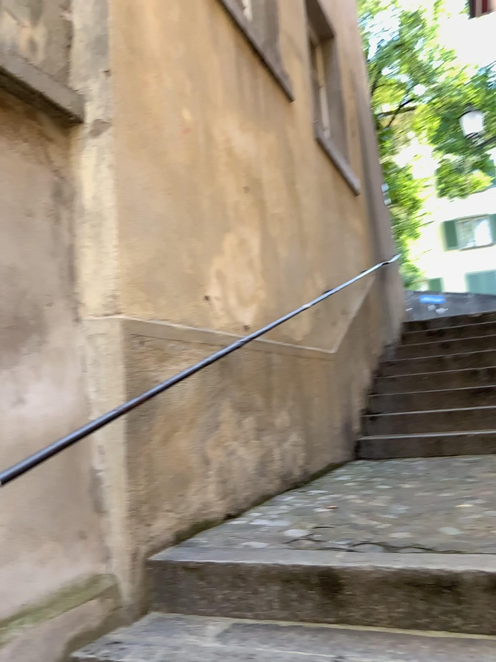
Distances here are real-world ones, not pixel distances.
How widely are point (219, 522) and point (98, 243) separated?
113cm

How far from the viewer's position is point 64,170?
190cm

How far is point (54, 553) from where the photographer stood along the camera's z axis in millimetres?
1485

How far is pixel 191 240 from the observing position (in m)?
2.29

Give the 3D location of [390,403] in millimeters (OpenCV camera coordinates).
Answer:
(1142, 601, 4465)

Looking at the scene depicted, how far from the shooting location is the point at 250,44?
11.1 feet

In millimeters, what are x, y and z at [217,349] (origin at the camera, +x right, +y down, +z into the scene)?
(-134, 83, 2303)

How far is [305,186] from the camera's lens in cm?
395

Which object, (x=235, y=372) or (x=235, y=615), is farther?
(x=235, y=372)

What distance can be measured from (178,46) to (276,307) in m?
1.39

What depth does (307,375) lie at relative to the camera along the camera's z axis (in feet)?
11.0

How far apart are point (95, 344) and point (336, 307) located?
8.59 feet

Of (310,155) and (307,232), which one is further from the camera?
(310,155)

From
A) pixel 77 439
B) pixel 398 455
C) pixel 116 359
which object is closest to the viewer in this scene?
pixel 77 439

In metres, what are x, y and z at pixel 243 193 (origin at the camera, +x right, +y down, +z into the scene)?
(-0.03, -0.71, 2.88)

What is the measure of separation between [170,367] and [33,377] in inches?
20.3

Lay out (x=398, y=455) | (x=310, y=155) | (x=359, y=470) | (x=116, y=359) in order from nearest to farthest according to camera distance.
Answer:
(x=116, y=359) → (x=359, y=470) → (x=398, y=455) → (x=310, y=155)

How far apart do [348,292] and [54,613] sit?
352 cm

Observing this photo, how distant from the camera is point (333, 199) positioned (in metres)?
4.69

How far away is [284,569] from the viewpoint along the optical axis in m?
1.54

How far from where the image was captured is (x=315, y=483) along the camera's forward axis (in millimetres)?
2822

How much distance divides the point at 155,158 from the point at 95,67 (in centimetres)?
37

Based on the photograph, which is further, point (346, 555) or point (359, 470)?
point (359, 470)
